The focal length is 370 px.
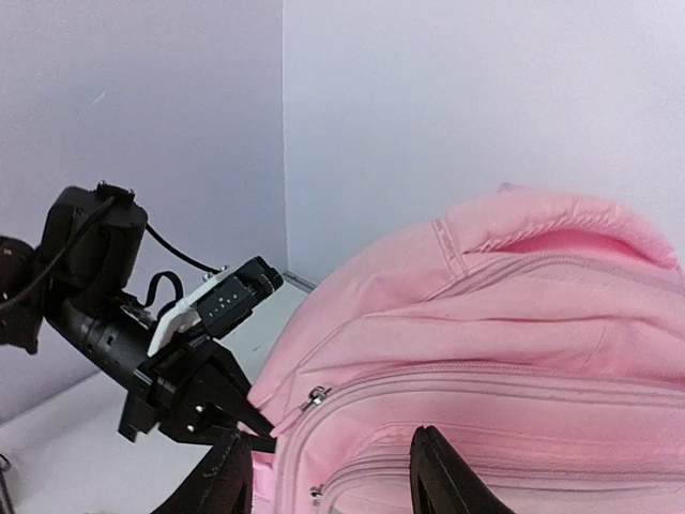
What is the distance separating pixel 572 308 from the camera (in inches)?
5.04

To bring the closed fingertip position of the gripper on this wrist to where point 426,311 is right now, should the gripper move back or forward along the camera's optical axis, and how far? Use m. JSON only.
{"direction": "forward", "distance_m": 0.058}

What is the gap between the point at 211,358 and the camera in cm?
23.9

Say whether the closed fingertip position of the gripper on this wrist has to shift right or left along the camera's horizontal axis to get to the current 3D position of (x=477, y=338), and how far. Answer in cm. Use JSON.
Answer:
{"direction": "right", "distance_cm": 5.5}

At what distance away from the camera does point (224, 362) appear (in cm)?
24.3

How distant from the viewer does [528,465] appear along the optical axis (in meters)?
0.112

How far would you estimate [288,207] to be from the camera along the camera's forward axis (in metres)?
0.843

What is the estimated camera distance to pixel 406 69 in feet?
1.723

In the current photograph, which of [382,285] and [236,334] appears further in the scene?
[236,334]

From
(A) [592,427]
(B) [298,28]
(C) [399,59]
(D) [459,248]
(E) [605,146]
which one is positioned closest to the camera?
(A) [592,427]

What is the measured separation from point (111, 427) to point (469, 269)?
1.941 ft

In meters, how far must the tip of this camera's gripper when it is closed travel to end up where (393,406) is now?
0.055

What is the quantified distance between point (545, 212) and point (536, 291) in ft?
0.111

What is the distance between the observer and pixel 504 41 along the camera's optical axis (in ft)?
1.332

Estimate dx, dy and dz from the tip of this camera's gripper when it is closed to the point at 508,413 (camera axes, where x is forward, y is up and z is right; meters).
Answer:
(0.029, -0.009, 0.065)

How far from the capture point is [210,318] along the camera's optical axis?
21.1cm

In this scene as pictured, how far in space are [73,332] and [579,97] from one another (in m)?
0.588

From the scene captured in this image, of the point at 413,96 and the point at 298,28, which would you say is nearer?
the point at 413,96

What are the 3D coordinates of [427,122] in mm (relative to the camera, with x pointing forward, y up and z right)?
(539, 211, 145)

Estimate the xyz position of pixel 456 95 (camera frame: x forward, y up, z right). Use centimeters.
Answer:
(48.9, 23.9, 17.9)

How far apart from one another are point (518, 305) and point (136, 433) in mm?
234

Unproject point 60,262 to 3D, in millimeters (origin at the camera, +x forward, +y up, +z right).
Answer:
(202, -3, -185)

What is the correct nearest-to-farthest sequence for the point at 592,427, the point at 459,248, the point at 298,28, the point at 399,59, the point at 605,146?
the point at 592,427 < the point at 459,248 < the point at 605,146 < the point at 399,59 < the point at 298,28

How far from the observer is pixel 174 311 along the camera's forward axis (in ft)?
0.699

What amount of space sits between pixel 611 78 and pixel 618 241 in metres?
0.363

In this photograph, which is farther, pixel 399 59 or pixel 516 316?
pixel 399 59

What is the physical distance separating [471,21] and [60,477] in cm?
89.7
